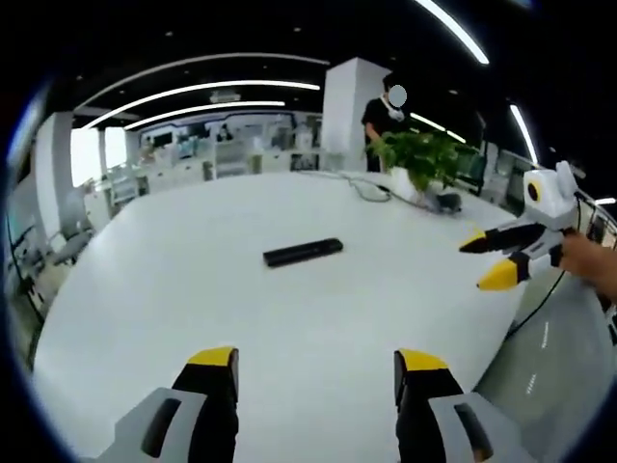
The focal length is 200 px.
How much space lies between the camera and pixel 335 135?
2.401 meters

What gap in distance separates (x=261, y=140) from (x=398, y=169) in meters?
2.111

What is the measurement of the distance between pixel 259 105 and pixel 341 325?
430.2cm

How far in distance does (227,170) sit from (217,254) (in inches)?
87.35

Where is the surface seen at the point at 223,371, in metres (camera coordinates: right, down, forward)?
(-0.043, 0.055, 0.072)

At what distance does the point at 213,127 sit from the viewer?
3123 mm

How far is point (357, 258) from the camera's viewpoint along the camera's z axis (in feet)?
1.176

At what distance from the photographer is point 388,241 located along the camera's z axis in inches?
16.75

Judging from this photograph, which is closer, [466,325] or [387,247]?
[466,325]

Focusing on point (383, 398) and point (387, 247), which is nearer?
point (383, 398)

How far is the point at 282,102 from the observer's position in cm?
328.6

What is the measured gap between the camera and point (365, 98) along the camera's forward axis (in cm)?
205.6

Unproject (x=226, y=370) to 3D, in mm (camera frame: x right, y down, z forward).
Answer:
(-42, 55, 73)

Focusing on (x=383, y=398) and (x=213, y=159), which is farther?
(x=213, y=159)

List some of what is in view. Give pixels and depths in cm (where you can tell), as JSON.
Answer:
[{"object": "cable", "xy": [366, 188]}, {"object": "big white worktop", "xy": [193, 289], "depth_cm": 26.1}]

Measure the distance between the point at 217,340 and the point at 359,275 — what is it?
8.93 inches

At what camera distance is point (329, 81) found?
221.4cm

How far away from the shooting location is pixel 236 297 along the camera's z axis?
260 mm
